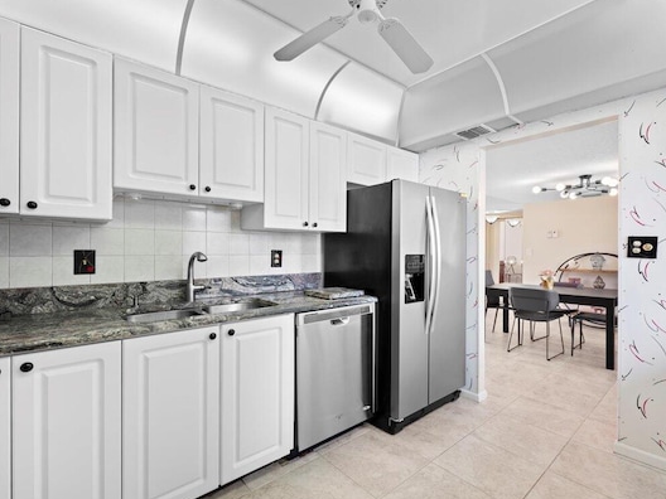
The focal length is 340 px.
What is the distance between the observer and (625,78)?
6.42 ft

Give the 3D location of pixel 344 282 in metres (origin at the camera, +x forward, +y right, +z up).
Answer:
(2.70, 0.09, -0.27)

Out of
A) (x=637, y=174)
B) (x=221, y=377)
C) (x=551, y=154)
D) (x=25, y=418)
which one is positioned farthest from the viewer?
(x=551, y=154)

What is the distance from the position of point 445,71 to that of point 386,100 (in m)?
0.50

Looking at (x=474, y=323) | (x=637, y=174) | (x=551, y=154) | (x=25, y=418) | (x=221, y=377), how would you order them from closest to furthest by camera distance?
1. (x=25, y=418)
2. (x=221, y=377)
3. (x=637, y=174)
4. (x=474, y=323)
5. (x=551, y=154)

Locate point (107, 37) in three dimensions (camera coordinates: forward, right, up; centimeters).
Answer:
(168, -111, 105)

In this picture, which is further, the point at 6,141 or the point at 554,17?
the point at 554,17

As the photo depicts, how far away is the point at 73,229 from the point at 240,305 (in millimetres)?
1011

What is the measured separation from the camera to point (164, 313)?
196 cm

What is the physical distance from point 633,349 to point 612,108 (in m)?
1.53

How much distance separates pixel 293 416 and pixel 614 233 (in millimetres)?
7021

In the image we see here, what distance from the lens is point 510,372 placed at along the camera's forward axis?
3537mm

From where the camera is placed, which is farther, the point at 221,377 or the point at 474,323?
the point at 474,323

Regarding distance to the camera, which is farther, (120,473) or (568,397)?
(568,397)

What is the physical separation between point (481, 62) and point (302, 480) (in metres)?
2.89

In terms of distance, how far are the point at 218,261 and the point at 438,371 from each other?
1828mm

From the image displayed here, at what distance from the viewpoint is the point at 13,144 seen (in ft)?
4.51

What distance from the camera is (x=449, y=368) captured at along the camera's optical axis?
8.95 feet

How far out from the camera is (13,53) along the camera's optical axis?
1.36 meters

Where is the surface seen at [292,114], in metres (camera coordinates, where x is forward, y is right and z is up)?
(2.28, -0.27, 0.91)

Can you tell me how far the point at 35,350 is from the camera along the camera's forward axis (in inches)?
48.0

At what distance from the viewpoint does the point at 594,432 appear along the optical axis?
236 cm

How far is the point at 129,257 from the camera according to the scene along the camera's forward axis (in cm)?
196
